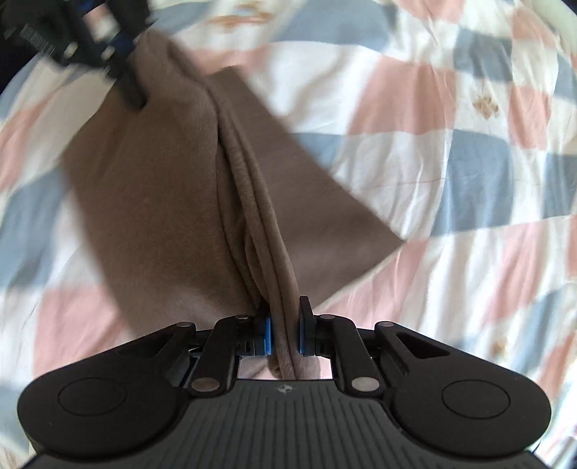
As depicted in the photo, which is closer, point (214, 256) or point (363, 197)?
point (214, 256)

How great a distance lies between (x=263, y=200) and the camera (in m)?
0.121

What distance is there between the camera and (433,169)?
0.840 feet

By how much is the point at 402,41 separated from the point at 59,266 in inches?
18.96

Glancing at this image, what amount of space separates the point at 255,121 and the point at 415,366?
0.188m

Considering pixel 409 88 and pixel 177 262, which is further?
pixel 409 88

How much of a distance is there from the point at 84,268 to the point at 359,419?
253 millimetres

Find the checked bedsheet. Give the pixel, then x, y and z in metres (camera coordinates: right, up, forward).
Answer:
(451, 173), at (0.183, 0.081, 0.255)

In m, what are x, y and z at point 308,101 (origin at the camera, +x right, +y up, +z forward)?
(0.022, 0.148, 0.247)

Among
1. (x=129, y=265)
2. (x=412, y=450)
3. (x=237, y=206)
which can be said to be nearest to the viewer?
(x=412, y=450)

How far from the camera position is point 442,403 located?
47mm

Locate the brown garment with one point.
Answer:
(162, 188)

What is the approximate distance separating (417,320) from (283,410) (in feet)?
0.805

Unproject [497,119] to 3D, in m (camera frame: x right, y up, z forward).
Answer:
(0.309, 0.186, 0.274)

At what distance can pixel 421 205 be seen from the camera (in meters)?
0.256

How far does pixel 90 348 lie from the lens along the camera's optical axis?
0.634 ft

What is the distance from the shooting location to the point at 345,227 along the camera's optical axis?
19.5cm

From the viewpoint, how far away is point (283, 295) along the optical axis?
0.112 metres

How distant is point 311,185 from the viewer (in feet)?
0.640
